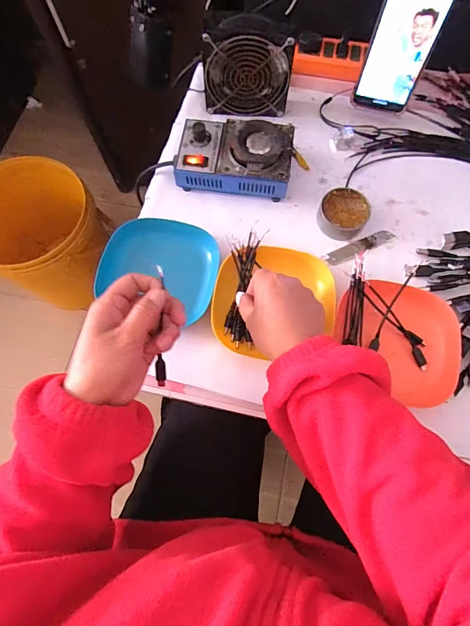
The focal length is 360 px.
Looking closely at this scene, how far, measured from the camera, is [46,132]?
51.92 inches

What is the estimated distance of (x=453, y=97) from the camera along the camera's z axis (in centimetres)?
54.1

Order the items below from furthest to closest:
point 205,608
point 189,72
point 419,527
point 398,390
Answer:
1. point 189,72
2. point 398,390
3. point 419,527
4. point 205,608

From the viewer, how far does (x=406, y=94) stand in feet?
1.629

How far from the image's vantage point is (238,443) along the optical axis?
0.495 meters

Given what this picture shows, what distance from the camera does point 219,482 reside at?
1.579 ft

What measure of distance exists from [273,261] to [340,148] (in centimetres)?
22.2

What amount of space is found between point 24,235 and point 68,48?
0.437 meters

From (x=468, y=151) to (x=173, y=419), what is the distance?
0.554 meters

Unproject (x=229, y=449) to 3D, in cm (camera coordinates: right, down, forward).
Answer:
(-0.7, 18.6, 49.1)

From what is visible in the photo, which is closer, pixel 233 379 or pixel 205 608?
pixel 205 608

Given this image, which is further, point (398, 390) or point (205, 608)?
point (398, 390)

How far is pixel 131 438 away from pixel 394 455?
0.211 m

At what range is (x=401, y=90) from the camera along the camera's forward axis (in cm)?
49.5

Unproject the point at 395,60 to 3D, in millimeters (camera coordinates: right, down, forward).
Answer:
(209, -329, 471)

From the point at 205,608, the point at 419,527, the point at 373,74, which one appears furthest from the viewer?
the point at 373,74

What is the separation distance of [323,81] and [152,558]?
0.665 metres

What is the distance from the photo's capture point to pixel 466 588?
0.228 m

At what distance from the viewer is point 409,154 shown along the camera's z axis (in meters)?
0.516

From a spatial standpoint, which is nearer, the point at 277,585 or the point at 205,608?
the point at 205,608

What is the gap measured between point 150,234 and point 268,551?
361mm

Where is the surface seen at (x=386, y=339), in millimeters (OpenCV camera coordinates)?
(179, 32, 429)

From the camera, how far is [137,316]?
1.002 feet
